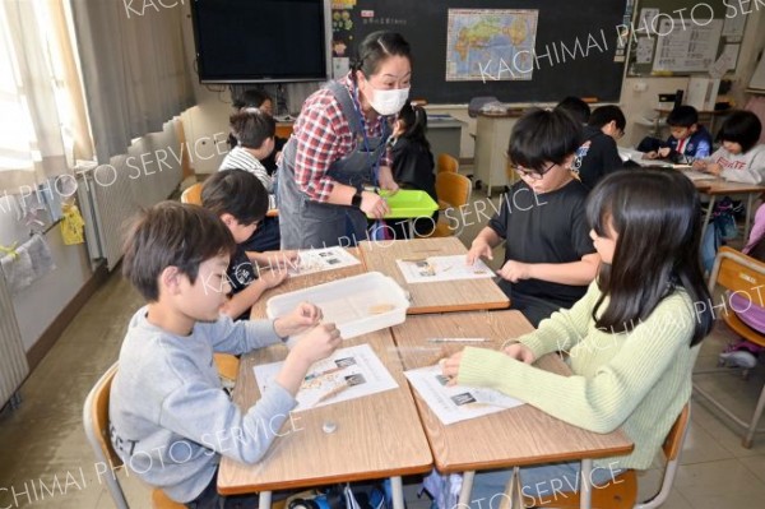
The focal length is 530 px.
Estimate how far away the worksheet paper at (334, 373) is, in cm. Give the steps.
Edge pixels: (260, 392), (385, 367)
Real size ≈ 29.4 cm
Size in pixels = √((385 − 260)² + (392 − 367)²) = 127 px
Depth = focal length × real size ÷ size in pixels = 530 × 29.4 ÷ 127 = 122.7 cm
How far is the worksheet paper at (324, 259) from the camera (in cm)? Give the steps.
Edge pixels: (289, 272), (358, 259)
Real size ≈ 25.2 cm
Size in pixels = √((358 − 289)² + (272 − 259)²) = 70 px
Depth = focal length × real size ÷ size in pixels = 530 × 25.2 ÷ 70 = 190.8 cm
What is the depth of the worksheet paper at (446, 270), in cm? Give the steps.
Edge pixels: (401, 273), (488, 267)
Real size ≈ 30.2 cm
Size in pixels = √((488 − 401)² + (273 − 267)²) = 87 px
Depth = focal length × real size ÷ size in pixels = 530 × 30.2 ÷ 87 = 184.0 cm
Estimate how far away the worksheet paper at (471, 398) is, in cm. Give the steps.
Edge pixels: (404, 373), (523, 404)
Real size ≈ 26.4 cm
Size in pixels = √((523 − 404)² + (404 − 373)²) = 123 px
Depth = focal length × real size ÷ size in pixels = 530 × 26.4 ÷ 123 = 113.8 cm
